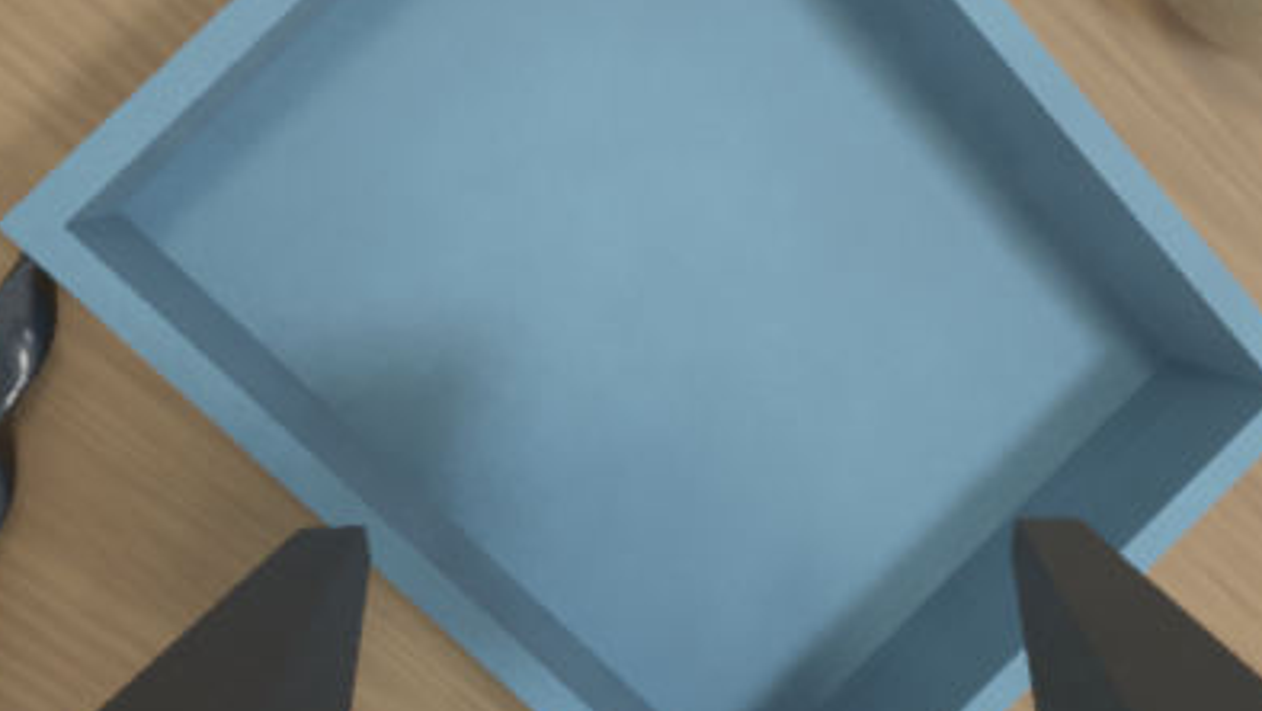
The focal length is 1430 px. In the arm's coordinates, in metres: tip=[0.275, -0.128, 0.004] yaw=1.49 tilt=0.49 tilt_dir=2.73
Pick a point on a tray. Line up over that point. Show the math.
Tray: pixel (674, 257)
Going straight down, the gripper lands at: (579, 360)
Offset right in the image ≈ 0.013 m
Offset up in the image ≈ 0.014 m
Image right, in the arm's axes = (cos(yaw), sin(yaw)) = (cos(1.49), sin(1.49)) = (0.081, 0.997)
Image up, in the arm's axes = (-sin(yaw), cos(yaw)) = (-0.997, 0.081)
Move = offset right * image right + offset up * image up = 0.013 * (0.081, 0.997) + 0.014 * (-0.997, 0.081) = (-0.013, 0.014) m
Goal = tip + move = (0.275, -0.128) + (-0.013, 0.014) = (0.262, -0.114) m
Length of the move = sqrt((-0.013)^2 + 0.014^2) = 0.019 m
Lined up before moving (within 0.02 m)? 0.019 < 0.02, so yes
